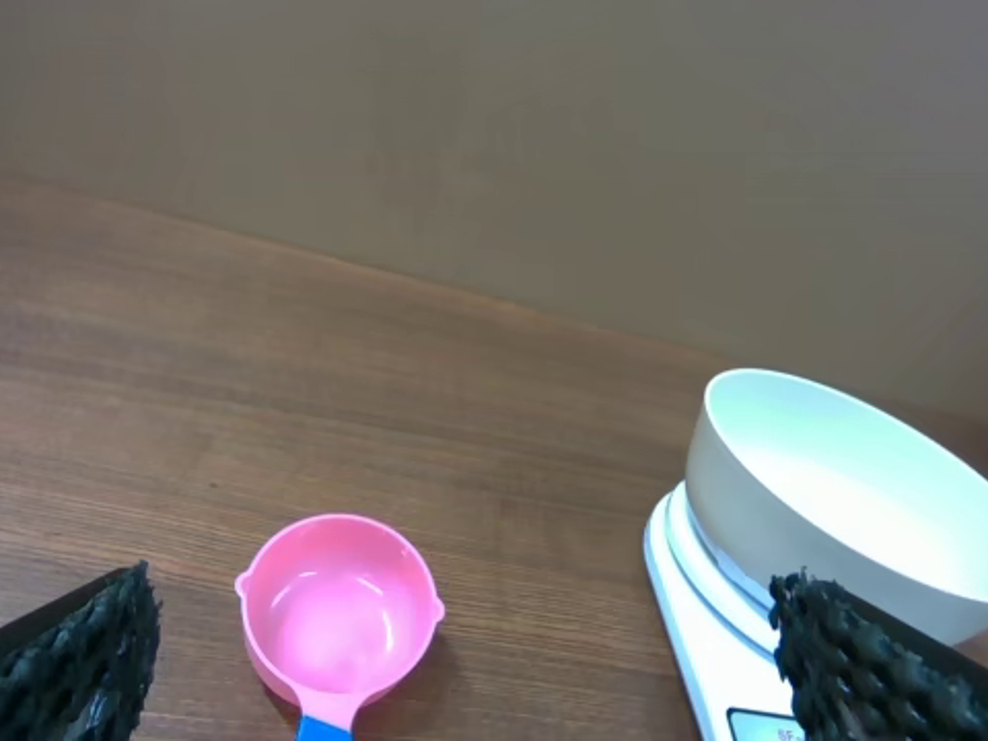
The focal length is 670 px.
Does hugging the left side of the frame give less or more clearance from the white bowl at [832, 495] than hugging the right side?
more
Compared with the spot now at the image centre, does the pink scoop at [342, 608] slip out of the picture earlier or later when the camera turns left?
later
